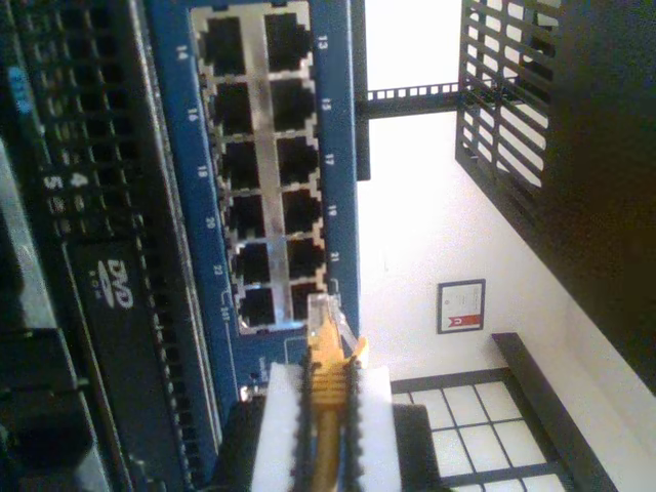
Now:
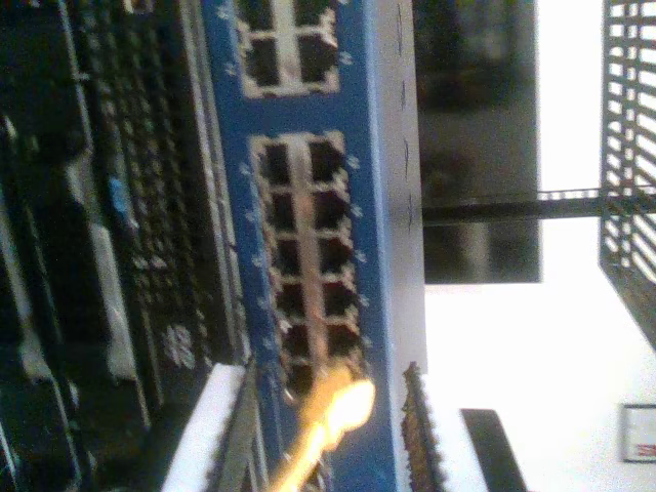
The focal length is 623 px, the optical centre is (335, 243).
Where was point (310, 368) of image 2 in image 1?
[268, 290]
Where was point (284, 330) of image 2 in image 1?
[236, 251]
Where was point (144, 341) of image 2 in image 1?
[62, 282]
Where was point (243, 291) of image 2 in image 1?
[185, 210]
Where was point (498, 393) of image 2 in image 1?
hidden
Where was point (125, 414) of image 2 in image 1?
[42, 372]
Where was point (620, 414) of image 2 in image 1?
[437, 292]
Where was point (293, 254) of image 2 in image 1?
[247, 160]
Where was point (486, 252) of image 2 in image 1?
hidden
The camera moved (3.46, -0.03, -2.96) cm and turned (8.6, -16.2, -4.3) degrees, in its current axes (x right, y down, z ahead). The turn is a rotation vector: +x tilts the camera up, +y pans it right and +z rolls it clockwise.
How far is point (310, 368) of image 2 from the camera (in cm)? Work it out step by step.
Same point in image 1: (268, 290)
Lens distortion: small
Corrected for the turn = (268, 290) rotated by (-8.6, 16.2, 4.3) degrees = (439, 389)
Parallax in x = 439 − 310 = 129 px
Pixels from centre = 439 − 335 = 104 px
Depth = (focal length × move right − pixels from centre × move ahead) / parallax = (623 × 3.46 − 104 × (-2.96)) / 129 = (2155.58 − (-307.84)) / 129 = 2463.42 / 129 = 19.1 cm
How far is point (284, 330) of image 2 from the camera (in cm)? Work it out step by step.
Same point in image 1: (236, 251)
Lens distortion: small
Corrected for the turn = (236, 251) rotated by (-8.6, 16.2, 4.3) degrees = (410, 345)
Parallax in x = 410 − 284 = 126 px
Pixels from centre = 410 − 335 = 75 px
Depth = (focal length × move right − pixels from centre × move ahead) / parallax = (623 × 3.46 − 75 × (-2.96)) / 126 = (2155.58 − (-222)) / 126 = 2377.58 / 126 = 18.9 cm
